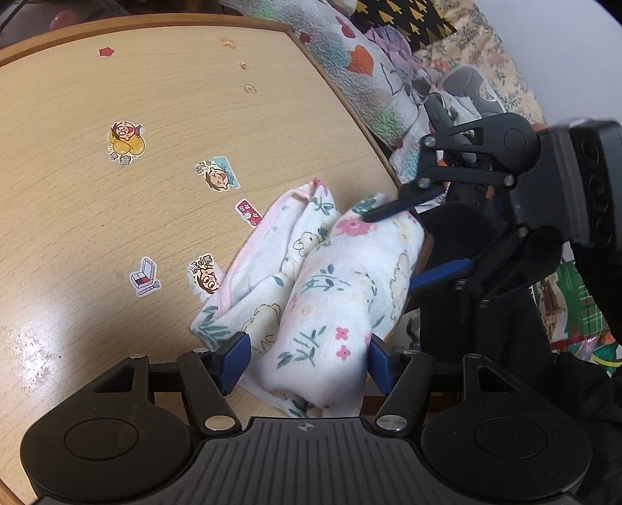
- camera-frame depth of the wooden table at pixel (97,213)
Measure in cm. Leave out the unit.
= 10.9
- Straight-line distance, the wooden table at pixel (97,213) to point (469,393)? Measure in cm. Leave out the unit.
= 16.1
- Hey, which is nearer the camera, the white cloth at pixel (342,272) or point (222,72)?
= white cloth at pixel (342,272)
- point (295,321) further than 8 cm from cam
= Yes.
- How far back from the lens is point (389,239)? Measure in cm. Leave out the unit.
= 18.6
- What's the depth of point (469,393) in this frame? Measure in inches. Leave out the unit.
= 2.7
